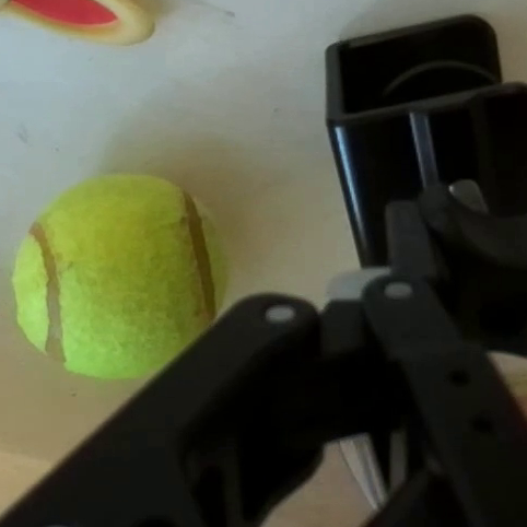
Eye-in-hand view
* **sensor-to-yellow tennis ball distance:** 21.9 cm
